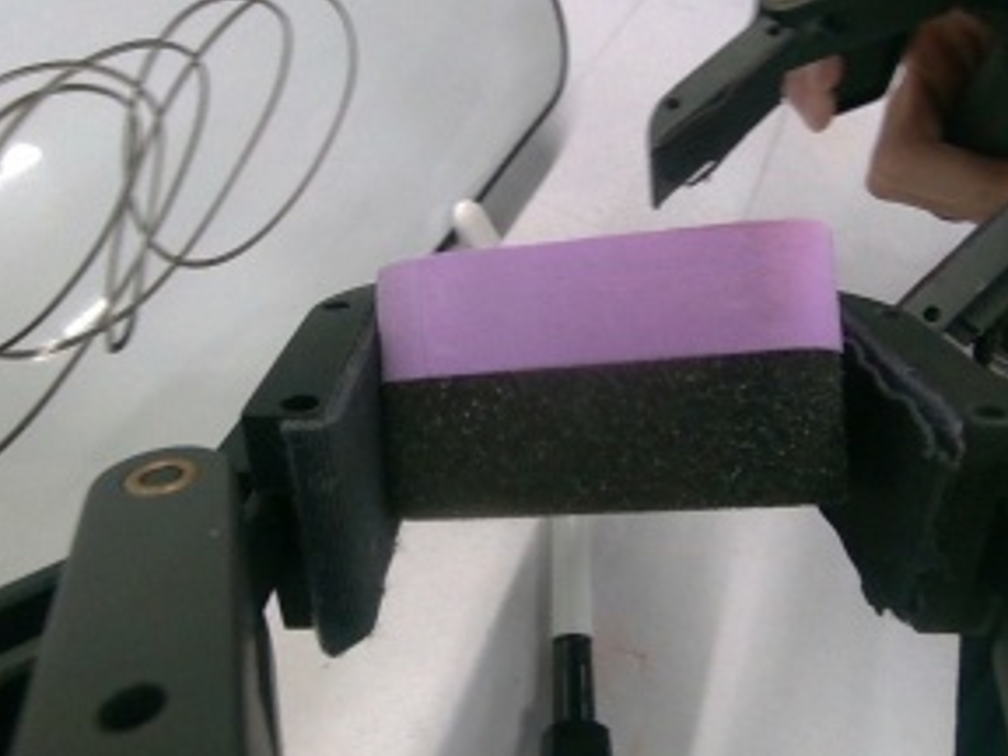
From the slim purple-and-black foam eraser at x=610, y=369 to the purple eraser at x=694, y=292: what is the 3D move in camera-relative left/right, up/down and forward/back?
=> 1.0cm to the right; 0.9cm up; 0.1cm back.
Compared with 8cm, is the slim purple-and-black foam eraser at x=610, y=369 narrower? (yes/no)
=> Yes.
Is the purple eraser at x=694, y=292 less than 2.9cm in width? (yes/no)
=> Yes.
